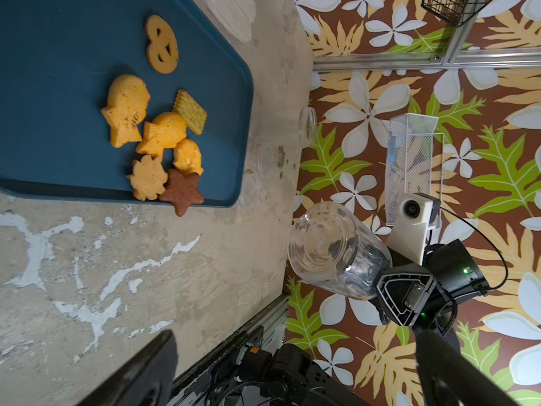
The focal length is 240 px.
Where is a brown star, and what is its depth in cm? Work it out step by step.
Position in the image: (182, 194)
Edges: (175, 212), (190, 173)
Span in the image = √((190 − 175)² + (212 − 173)²) = 42 px
Actual span ≈ 4.7 cm
Distance from the camera = focal length × actual span / span in the image = 240 × 4.7 / 42 = 26.9 cm
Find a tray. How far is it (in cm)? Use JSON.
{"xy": [49, 48], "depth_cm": 17.7}
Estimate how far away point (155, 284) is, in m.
0.300
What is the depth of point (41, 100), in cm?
17.7
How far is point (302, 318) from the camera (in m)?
0.808
